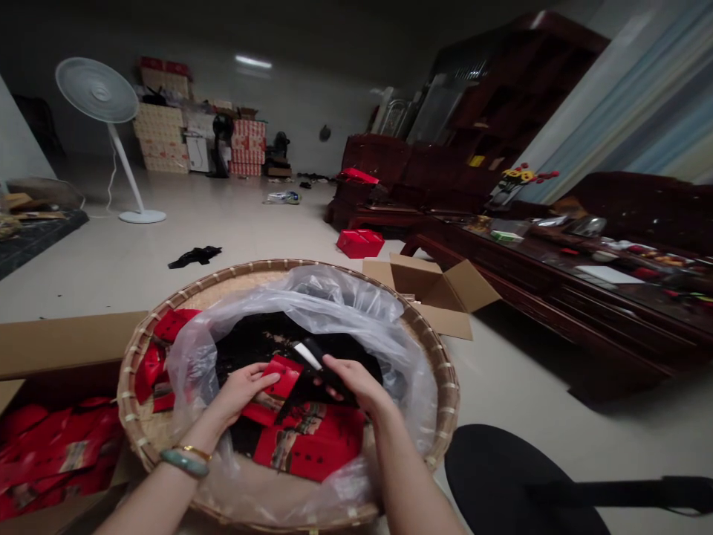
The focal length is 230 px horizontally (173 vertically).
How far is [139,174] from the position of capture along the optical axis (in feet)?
10.965

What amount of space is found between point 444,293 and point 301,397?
41.87 inches

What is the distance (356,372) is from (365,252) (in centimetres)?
157.8

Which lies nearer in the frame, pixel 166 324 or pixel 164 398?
pixel 164 398

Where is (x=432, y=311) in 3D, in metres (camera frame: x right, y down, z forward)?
(0.281, 0.225, 0.983)

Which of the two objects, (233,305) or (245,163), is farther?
(245,163)

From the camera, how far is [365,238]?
190.2 centimetres

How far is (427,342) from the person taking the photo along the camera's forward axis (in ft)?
2.049

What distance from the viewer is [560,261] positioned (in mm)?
1856

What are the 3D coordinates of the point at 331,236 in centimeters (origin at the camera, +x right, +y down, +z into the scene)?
(-24.2, -38.3, 216.9)

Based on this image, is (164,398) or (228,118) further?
(228,118)

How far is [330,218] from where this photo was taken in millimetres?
2477

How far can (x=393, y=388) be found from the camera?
1.568 feet

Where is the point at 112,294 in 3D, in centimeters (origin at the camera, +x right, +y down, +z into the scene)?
(-130.3, 19.5, 99.7)

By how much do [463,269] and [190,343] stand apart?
1.230m

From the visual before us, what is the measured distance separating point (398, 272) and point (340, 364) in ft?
5.127

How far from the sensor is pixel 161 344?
40.6 centimetres

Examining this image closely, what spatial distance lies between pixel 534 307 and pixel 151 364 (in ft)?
5.278

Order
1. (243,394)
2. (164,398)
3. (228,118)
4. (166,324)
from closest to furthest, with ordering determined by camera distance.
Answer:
(243,394)
(164,398)
(166,324)
(228,118)

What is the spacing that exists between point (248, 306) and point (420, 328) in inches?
17.71

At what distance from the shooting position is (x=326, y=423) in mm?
399

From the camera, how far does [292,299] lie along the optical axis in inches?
17.63

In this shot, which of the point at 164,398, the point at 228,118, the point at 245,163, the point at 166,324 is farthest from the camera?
the point at 245,163
